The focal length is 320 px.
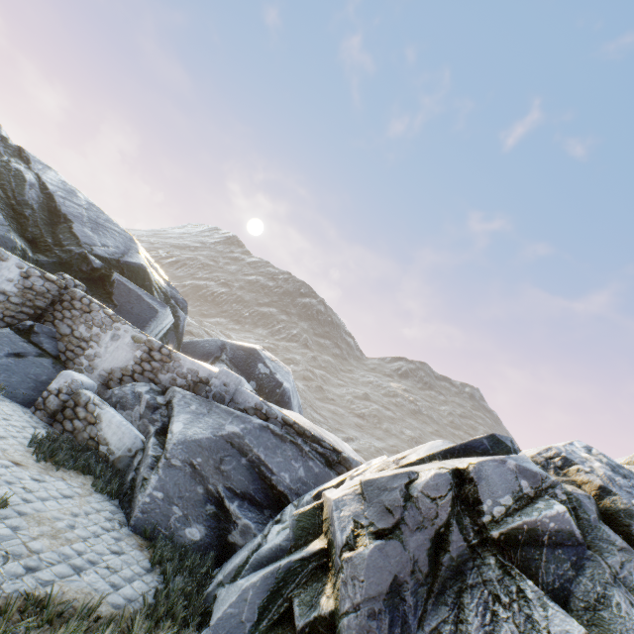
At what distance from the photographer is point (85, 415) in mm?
7719

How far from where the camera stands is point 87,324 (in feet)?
31.2

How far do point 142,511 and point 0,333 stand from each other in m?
6.81

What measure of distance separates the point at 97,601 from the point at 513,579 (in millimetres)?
4663

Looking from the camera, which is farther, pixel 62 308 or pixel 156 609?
pixel 62 308

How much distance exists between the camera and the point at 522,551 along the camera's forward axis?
3697 millimetres

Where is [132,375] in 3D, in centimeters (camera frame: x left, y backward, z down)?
(518, -888, 165)

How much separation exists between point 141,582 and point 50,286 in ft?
28.7

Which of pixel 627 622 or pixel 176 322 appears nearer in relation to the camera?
pixel 627 622

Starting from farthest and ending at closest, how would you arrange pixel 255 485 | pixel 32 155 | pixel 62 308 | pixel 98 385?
pixel 32 155
pixel 62 308
pixel 98 385
pixel 255 485

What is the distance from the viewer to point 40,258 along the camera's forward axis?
37.6 feet

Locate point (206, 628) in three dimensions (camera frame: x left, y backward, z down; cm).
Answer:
(144, -414, 407)

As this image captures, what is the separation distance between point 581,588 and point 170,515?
6150 mm

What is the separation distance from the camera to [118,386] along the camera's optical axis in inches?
346

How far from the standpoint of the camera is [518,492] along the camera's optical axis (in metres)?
4.18

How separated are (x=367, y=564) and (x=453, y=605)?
94cm

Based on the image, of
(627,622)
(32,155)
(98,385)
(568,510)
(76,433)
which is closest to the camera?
(627,622)

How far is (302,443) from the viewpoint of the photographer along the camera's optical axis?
24.8ft

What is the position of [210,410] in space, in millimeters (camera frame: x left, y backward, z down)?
(2523, -7512, 2218)

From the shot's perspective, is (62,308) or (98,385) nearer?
(98,385)

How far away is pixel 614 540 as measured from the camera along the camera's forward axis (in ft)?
12.1

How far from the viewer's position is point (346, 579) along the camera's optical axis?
3.67 m

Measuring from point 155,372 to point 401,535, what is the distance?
7575mm
